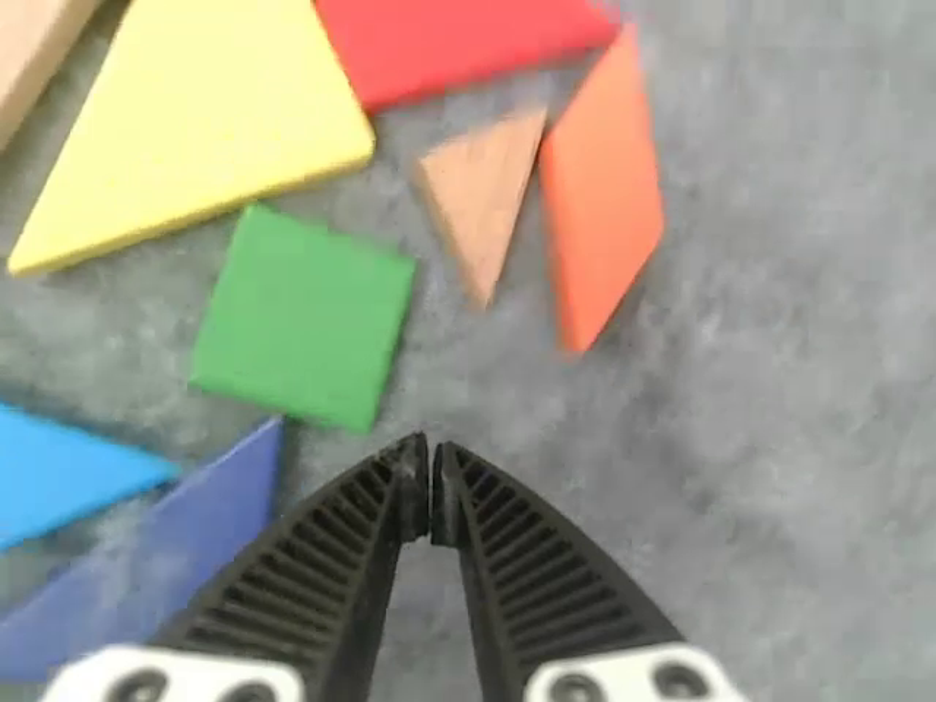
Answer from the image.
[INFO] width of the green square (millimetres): 35
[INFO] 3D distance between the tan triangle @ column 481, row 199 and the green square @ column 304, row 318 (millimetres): 48
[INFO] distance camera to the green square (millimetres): 126
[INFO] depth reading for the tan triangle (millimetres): 146
